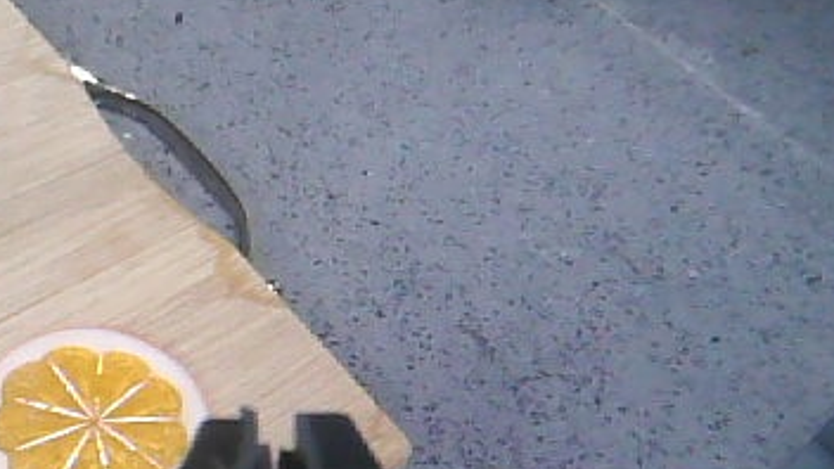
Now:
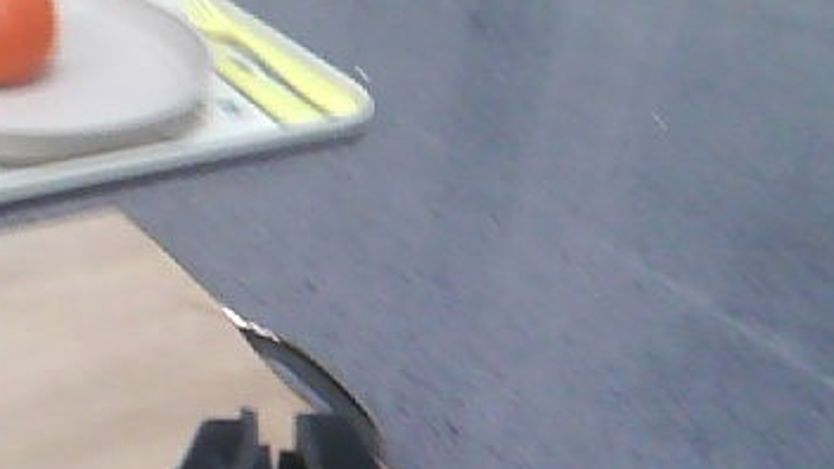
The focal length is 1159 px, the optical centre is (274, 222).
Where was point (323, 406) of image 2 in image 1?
[186, 177]
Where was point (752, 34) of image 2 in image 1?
out of view
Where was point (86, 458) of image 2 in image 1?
out of view
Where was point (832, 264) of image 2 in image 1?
out of view
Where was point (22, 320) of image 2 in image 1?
out of view
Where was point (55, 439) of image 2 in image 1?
out of view
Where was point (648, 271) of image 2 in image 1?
out of view
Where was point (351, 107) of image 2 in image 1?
out of view
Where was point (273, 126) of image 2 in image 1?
out of view
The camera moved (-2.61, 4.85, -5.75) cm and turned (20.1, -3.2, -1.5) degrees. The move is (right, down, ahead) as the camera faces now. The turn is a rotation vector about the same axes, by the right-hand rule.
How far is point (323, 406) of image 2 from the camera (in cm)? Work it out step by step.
In image 1: (186, 177)
Lens distortion: small
With the camera's turn undone = (186, 177) rotated by (-20.1, 3.2, 1.5) degrees = (245, 594)
Parallax in y = 594 − 406 = 188 px
Pixels from centre = 594 − 222 = 372 px
Depth = (focal length × move down − pixels from centre × move ahead) / parallax = (1159 × 4.85 − 372 × (-5.75)) / 188 = (5621.15 − (-2139)) / 188 = 7760.15 / 188 = 41.3 cm
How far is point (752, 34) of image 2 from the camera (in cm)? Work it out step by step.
In image 1: out of view, so can't triangulate
Depth ≈ 86.9 cm
